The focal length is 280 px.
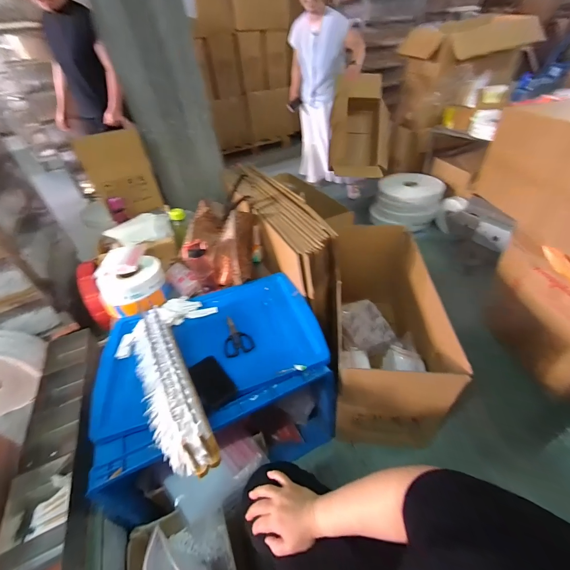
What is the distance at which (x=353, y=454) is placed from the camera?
103.5 cm

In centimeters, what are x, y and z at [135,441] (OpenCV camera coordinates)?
(-36.7, 38.5, 69.6)

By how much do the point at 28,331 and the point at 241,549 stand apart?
127.2 centimetres

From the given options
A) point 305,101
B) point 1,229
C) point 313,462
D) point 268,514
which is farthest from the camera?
point 305,101

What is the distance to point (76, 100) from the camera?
2.045m

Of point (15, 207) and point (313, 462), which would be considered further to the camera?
point (15, 207)

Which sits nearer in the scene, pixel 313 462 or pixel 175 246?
pixel 313 462

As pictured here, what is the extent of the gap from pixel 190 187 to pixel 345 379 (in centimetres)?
148.1

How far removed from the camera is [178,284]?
1.096 metres

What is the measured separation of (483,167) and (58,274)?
2484 mm

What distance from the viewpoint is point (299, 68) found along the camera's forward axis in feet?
7.564

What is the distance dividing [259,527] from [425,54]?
2.824 meters

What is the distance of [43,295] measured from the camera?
3.977 ft

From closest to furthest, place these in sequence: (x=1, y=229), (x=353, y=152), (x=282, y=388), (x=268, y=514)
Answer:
(x=268, y=514) < (x=282, y=388) < (x=1, y=229) < (x=353, y=152)

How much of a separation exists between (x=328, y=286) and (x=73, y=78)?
7.738 ft

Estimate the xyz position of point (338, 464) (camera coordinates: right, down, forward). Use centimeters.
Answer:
(18.9, 63.9, 100.7)

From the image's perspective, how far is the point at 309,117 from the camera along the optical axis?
2439mm

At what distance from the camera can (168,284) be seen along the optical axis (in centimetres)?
108.8

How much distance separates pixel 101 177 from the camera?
1389 millimetres

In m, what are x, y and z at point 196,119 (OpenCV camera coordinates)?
(-0.489, -0.916, 1.565)

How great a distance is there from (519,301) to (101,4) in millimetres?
2294

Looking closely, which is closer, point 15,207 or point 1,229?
point 1,229

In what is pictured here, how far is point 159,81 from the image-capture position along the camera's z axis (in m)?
1.461
